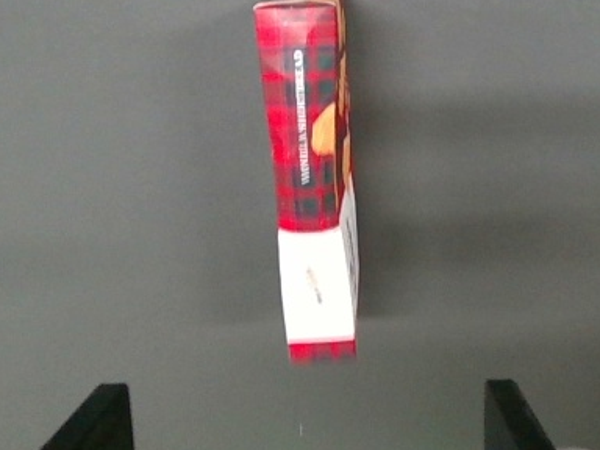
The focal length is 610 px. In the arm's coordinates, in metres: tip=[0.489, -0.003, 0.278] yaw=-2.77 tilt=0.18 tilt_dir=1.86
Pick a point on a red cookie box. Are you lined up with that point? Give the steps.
Red cookie box: at (314, 167)
Where the gripper would land: (327, 182)
Offset right in the image ≈ -0.006 m
Offset up in the image ≈ 0.009 m
Image right, in the arm's axes = (cos(yaw), sin(yaw)) = (cos(-2.77), sin(-2.77)) = (-0.932, -0.363)
Image up, in the arm's axes = (-sin(yaw), cos(yaw)) = (0.363, -0.932)
Move = offset right × image right + offset up × image up = -0.006 × (-0.932, -0.363) + 0.009 × (0.363, -0.932) = (0.009, -0.006) m
Goal = tip + move = (0.489, -0.003) + (0.009, -0.006) = (0.498, -0.009) m
Distance to move = √(0.009² + (-0.006)²) = 0.011 m
Lined up (within 0.02 m)? 0.011 < 0.02, so yes
